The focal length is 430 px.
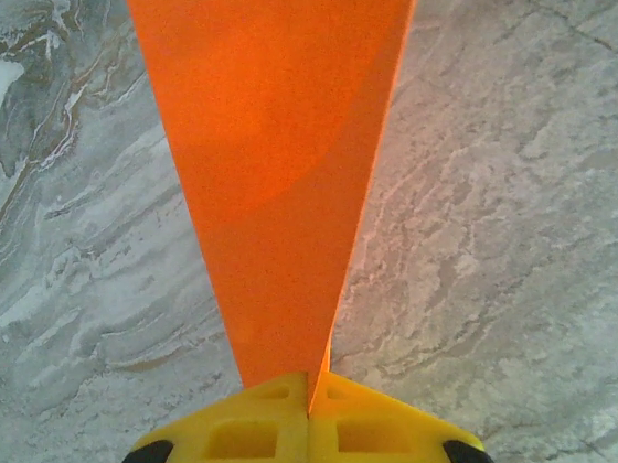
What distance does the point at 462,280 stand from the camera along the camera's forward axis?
0.098 m

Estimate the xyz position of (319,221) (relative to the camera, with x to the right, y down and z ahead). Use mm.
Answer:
(2, -3, 105)

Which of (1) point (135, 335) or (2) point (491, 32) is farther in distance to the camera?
(1) point (135, 335)

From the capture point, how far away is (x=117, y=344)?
0.129m

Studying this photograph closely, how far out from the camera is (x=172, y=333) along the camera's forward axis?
123mm

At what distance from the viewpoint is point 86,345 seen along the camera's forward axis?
0.438 ft

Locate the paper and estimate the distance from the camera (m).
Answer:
[273,136], 0.110 m

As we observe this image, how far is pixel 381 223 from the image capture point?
0.104 metres

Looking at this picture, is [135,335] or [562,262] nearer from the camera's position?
[562,262]

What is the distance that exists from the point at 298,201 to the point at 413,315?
0.127 feet

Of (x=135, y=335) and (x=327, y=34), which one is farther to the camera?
(x=135, y=335)

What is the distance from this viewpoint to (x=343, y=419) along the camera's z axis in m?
0.071

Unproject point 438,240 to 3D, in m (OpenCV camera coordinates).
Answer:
(0.030, 0.002, 0.100)

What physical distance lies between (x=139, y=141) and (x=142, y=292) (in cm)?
4.5

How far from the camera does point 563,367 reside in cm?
9.1

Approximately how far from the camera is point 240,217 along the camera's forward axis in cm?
11.2

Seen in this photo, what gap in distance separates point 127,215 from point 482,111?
101 mm

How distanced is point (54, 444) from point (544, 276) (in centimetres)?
15.2
